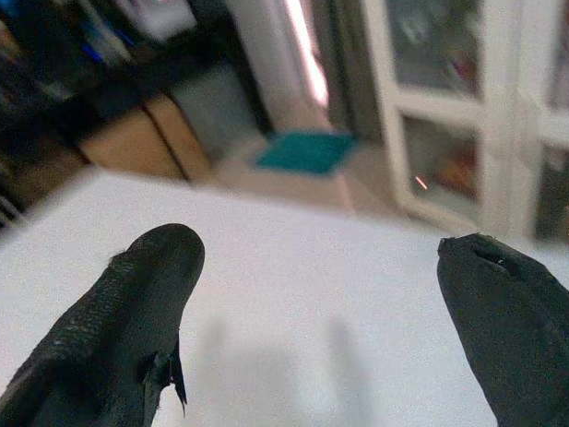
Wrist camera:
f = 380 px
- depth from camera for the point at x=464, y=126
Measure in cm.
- It's about 84.9cm away.
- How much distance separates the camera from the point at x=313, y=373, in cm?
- Its depth is about 24.3cm.
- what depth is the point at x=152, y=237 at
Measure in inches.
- The point at x=152, y=237 sits about 3.6in away.
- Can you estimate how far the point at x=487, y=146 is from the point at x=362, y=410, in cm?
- I'd say 74.8cm.
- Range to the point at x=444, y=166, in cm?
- 104.7cm, roughly.
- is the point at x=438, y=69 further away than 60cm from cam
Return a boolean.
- true
